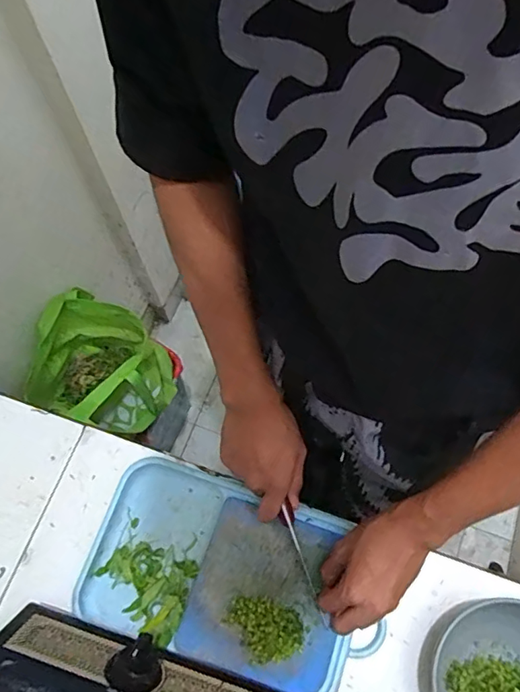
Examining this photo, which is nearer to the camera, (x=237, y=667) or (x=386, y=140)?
(x=386, y=140)

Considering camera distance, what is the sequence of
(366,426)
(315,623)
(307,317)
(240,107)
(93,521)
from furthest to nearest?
(93,521) → (315,623) → (366,426) → (307,317) → (240,107)

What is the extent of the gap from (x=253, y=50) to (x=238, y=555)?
0.498 m

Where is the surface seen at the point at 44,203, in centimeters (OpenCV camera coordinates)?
(-38.5, -25.4, 96.7)

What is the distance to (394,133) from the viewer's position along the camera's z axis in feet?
0.753

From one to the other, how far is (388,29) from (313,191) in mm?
109

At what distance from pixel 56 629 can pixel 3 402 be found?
29.0cm

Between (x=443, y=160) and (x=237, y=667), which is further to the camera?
(x=237, y=667)

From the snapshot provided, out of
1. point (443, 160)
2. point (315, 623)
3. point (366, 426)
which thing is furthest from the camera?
point (315, 623)

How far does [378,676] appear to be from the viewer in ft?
1.834

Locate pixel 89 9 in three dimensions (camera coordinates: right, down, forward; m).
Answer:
(-0.253, -0.499, 0.812)

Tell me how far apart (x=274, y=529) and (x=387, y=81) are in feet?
1.619

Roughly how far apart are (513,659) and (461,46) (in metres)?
0.609

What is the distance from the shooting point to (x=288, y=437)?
547 mm

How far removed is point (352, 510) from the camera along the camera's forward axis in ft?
2.547

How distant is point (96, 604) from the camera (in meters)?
0.581

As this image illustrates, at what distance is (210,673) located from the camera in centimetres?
54.7

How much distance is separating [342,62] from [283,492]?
0.424m

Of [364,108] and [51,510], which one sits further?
[51,510]

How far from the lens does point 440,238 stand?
26.6 centimetres

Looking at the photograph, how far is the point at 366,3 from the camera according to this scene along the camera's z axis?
21.1 centimetres

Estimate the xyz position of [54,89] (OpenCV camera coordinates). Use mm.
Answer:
(-331, -413, 877)

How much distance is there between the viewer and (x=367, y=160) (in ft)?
0.820
